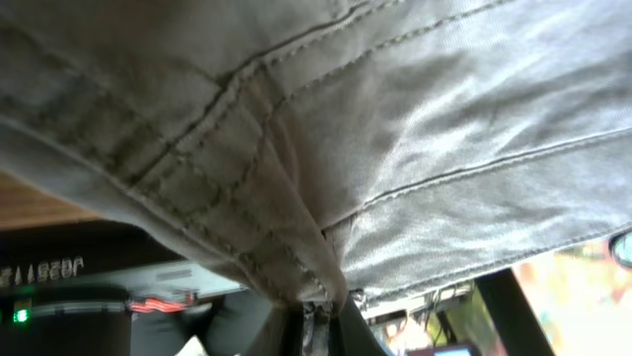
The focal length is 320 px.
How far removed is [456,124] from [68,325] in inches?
7.11

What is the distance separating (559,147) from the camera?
161 mm

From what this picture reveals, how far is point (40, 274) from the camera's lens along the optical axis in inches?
5.01

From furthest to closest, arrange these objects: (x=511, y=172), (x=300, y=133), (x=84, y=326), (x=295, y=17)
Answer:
(x=511, y=172), (x=84, y=326), (x=300, y=133), (x=295, y=17)

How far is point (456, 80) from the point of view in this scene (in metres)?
0.123

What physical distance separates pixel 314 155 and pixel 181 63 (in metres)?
0.055

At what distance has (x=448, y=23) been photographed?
0.108 meters

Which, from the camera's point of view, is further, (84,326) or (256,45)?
(84,326)

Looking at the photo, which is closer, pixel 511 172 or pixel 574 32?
pixel 574 32

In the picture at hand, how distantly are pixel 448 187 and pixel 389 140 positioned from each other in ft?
0.146

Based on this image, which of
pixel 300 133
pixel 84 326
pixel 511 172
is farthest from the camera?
pixel 511 172

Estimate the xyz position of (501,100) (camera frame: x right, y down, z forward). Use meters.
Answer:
(0.078, -0.033, 0.135)

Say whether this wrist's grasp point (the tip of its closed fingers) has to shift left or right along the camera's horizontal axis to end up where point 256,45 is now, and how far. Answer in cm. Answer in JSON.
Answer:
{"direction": "left", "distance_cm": 1.7}

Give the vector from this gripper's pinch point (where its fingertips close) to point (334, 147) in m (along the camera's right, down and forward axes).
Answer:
(0.007, -0.045, 0.026)

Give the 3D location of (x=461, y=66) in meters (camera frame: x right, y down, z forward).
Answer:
(0.055, -0.042, 0.120)

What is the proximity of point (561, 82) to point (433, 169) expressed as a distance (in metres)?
0.067

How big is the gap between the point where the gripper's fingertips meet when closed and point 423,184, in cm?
8.0

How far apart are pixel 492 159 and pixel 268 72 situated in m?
0.115

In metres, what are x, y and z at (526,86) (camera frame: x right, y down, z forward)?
(0.089, -0.039, 0.135)

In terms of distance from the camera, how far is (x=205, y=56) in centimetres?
8.9

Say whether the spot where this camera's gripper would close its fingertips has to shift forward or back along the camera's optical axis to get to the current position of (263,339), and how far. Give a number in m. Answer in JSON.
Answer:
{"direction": "back", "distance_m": 0.036}

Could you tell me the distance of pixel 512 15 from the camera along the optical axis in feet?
0.365

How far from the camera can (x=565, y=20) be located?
0.118 m

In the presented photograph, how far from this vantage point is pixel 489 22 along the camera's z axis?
111 millimetres

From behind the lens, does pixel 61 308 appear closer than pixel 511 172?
Yes

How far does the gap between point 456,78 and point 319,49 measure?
0.056 m

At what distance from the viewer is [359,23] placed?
0.334 ft
